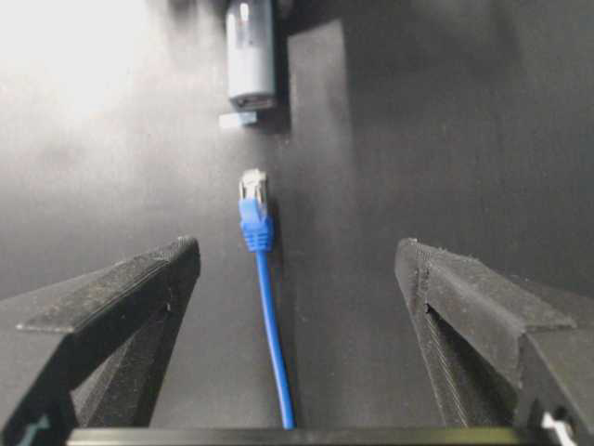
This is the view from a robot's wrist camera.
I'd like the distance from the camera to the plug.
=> approx. 26.9 cm
